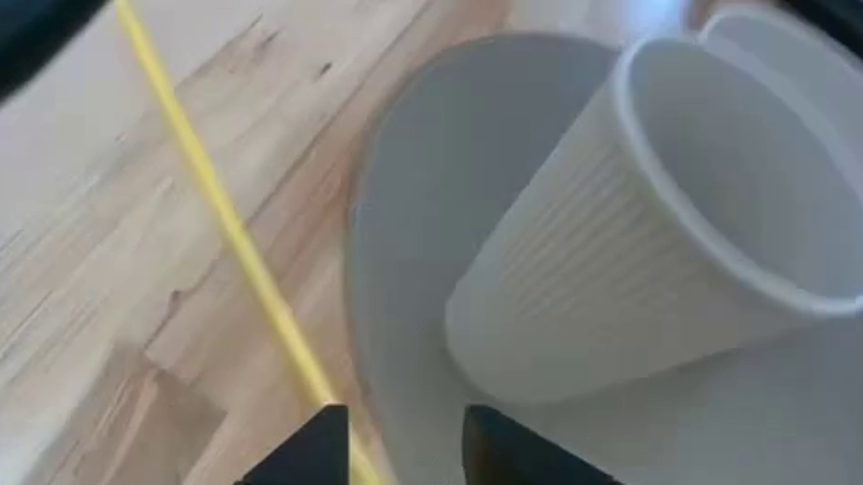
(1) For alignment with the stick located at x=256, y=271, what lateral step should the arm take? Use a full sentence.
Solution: The off-center distance of the stick located at x=256, y=271 from the gripper centerline is 4.5 centimeters left.
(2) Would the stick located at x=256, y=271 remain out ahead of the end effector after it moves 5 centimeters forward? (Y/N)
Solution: Y.
